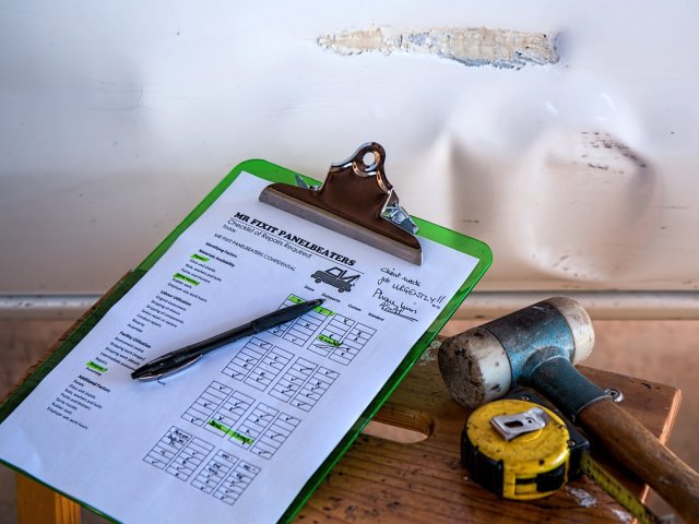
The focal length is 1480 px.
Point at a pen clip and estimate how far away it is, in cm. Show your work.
Pixel: (169, 368)
Edges: (139, 379), (202, 355)
Size in the image = sqrt((202 - 139)^2 + (379 - 355)^2) = 67 px
Real size ≈ 4.3 cm
Distance from the camera = focal length * real size / size in the image = 1480 * 4.3 / 67 = 95.0 cm
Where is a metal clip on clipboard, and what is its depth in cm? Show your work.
Pixel: (354, 204)
Edges: (272, 183), (416, 227)
Size in the image = sqrt((416 - 272)^2 + (227 - 183)^2) = 151 px
Real size ≈ 10.5 cm
Distance from the camera = focal length * real size / size in the image = 1480 * 10.5 / 151 = 102.9 cm
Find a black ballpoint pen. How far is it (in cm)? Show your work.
Pixel: (218, 340)
Edges: (131, 377), (323, 300)
Size in the image = sqrt((323 - 131)^2 + (377 - 300)^2) = 207 px
Real size ≈ 13.3 cm
Distance from the camera = focal length * real size / size in the image = 1480 * 13.3 / 207 = 95.1 cm
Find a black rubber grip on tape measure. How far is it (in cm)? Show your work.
Pixel: (482, 466)
Edges: (461, 433), (501, 496)
Size in the image = sqrt((501 - 461)^2 + (496 - 433)^2) = 75 px
Real size ≈ 4.6 cm
Distance from the camera = focal length * real size / size in the image = 1480 * 4.6 / 75 = 90.8 cm
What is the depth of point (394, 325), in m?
0.97
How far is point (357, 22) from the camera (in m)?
1.23
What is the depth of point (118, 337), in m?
0.98
